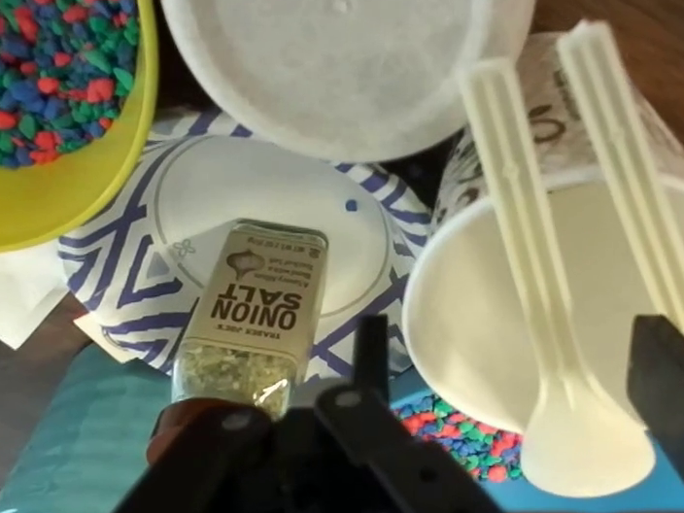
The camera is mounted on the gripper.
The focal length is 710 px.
Of the spot at (247, 77) and the spot at (112, 85), which has the smaller depth?
That would be the spot at (247, 77).
Is the camera more than 0.09 m away from the spot at (363, 20)? True or false?
true
What's the distance from my viewpoint to the plastic fork at (645, 200)? Roughly is fine.
About 0.14 m from the camera.
In terms of depth, which comes first from the camera: the spot at (52, 133) or the spot at (378, 148)?
It looks like the spot at (378, 148) is nearer.
Along the viewing direction, how far away is the spot at (360, 58)? Roughly is fine.
Roughly 0.15 m from the viewpoint.
Tell me how far it is between the plastic fork at (645, 200) and the spot at (112, 85). Roughly is fine.
0.16 m
Depth estimate for the spot at (127, 111), please. Roughly is fine.
It's about 0.22 m away.
